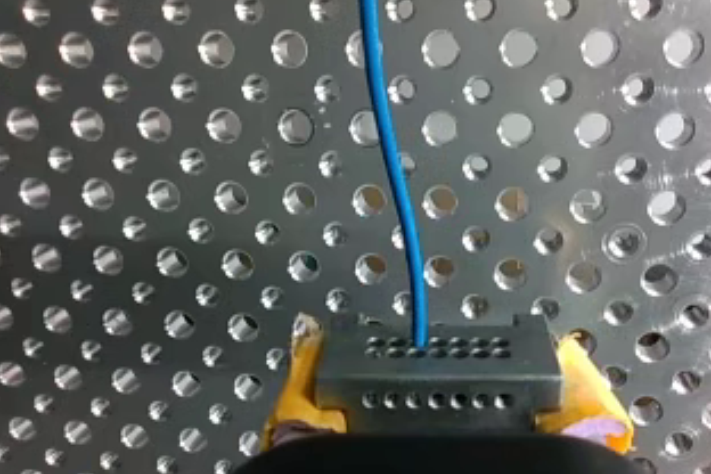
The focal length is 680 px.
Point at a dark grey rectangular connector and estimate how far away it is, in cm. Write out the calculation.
Position in the image: (468, 383)
Endpoints: (317, 376), (559, 373)
Apparent size = √((559 - 317)² + (376 - 373)²) = 242 px
Physical size ≈ 4.5 cm
Depth = focal length · physical size / apparent size = 680 · 4.5 / 242 = 12.6 cm
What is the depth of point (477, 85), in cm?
18.1
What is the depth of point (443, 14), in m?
0.175
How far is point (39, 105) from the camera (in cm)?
19.5
